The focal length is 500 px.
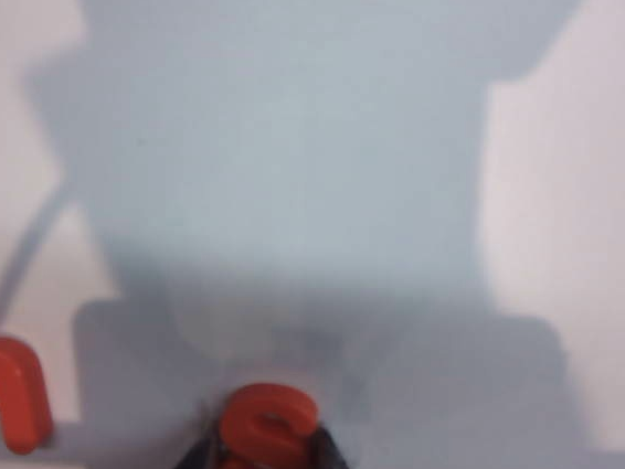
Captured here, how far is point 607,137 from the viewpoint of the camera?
0.08 m

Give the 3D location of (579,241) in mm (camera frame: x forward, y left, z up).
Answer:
(88, -46, -1)

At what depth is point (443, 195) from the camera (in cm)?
8.7

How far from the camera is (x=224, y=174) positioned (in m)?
0.09

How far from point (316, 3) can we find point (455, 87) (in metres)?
0.03

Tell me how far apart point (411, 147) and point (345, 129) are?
12mm

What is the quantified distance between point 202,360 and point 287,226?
0.104 feet

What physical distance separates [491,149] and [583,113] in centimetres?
1.5

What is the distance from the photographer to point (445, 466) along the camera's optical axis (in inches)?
3.90

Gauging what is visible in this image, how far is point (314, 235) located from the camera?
0.09 m

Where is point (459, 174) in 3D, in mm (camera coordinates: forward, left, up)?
(86, -25, 10)

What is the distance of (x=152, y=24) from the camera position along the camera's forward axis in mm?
84

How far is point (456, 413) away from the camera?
0.316 ft

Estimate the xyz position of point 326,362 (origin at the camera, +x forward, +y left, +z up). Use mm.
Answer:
(96, -3, -25)

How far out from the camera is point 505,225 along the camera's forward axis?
0.288 ft

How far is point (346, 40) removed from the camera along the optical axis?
0.08 meters

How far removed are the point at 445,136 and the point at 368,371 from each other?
0.05 metres
